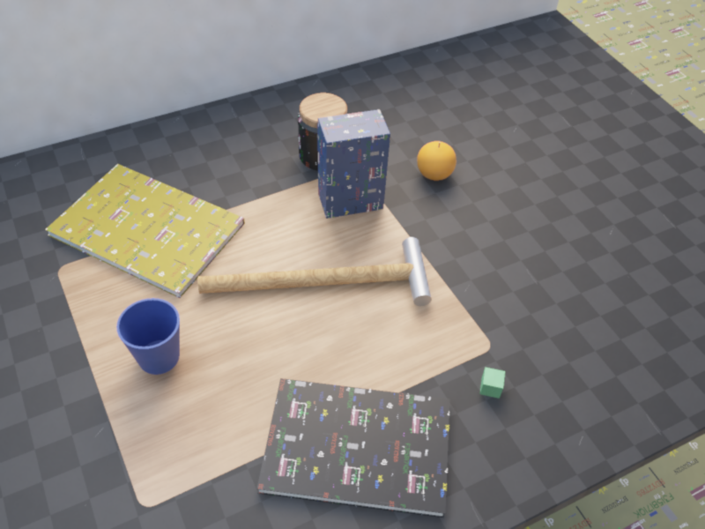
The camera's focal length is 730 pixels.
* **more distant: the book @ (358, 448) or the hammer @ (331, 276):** The hammer
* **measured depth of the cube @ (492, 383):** 95 cm
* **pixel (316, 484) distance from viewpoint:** 87 cm
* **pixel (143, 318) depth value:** 97 cm
